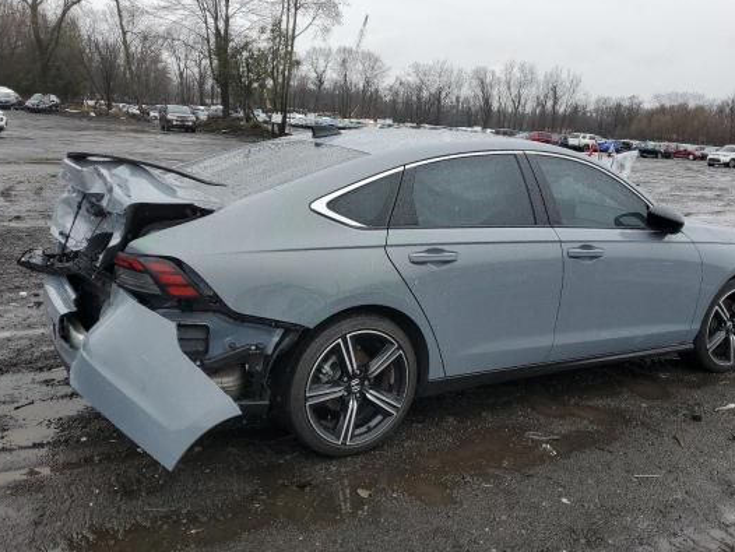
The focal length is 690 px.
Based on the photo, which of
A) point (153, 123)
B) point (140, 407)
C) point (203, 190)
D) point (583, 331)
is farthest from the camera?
point (153, 123)

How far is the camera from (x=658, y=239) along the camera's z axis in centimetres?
439

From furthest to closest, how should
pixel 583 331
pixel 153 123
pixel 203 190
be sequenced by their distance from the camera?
pixel 153 123 → pixel 583 331 → pixel 203 190

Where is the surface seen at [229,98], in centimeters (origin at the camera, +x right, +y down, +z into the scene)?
(-890, -1148, 4536)

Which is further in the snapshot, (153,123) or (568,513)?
(153,123)

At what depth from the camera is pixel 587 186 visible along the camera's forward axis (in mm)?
4226

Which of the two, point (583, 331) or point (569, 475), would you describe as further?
point (583, 331)

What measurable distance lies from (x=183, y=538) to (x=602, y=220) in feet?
9.71

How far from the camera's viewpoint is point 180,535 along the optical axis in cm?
281

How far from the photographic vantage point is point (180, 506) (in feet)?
9.88

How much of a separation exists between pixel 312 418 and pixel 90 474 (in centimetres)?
106

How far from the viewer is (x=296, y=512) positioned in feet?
9.88

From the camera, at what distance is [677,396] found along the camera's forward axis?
14.9 feet

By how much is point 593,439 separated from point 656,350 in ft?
3.42

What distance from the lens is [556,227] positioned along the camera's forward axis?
397 centimetres

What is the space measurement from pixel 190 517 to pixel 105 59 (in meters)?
86.7

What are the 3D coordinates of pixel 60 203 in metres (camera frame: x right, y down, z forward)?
(-1.70, -0.40, 3.88)

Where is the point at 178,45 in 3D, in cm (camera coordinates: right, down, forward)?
(-1465, -1785, 5445)

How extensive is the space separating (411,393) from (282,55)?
136ft

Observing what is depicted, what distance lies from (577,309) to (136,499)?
2.58 meters

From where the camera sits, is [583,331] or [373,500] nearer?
[373,500]

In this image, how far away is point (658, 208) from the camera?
14.4 feet

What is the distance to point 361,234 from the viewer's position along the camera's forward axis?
11.0 ft
